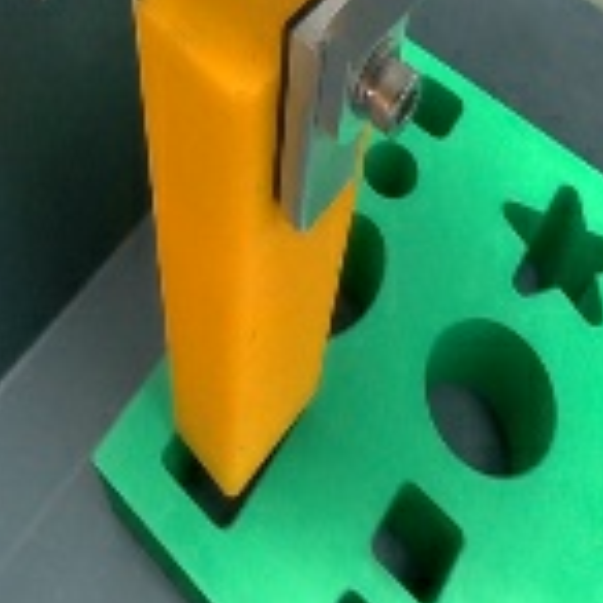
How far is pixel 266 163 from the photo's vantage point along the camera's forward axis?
0.422ft

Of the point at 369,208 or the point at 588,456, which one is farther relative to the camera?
the point at 369,208

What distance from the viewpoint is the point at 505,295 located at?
293 mm

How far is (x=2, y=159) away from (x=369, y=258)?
172 mm

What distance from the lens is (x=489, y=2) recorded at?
37.4cm

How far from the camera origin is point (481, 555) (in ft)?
0.818

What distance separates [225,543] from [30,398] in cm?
12.4

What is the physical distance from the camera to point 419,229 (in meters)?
0.302

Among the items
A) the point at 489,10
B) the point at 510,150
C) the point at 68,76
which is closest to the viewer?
the point at 68,76

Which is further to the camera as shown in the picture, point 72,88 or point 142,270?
point 142,270

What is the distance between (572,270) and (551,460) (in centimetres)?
9.3

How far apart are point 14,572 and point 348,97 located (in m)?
0.237

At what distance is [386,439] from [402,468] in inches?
0.40

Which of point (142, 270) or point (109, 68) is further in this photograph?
point (142, 270)

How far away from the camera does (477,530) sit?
25.2 cm

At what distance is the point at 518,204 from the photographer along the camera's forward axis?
1.028ft

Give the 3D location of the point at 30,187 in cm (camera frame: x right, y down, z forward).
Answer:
(-12.5, -3.9, 28.3)

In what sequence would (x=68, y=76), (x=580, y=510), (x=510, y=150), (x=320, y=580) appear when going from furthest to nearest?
(x=510, y=150), (x=68, y=76), (x=580, y=510), (x=320, y=580)

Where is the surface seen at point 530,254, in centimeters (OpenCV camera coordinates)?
(11.7, -1.9, 35.0)

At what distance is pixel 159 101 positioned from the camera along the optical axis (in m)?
0.130

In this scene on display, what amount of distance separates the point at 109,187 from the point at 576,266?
0.762ft

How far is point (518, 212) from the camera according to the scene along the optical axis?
1.038 ft

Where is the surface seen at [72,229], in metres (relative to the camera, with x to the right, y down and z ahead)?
(-0.115, -0.027, 0.311)
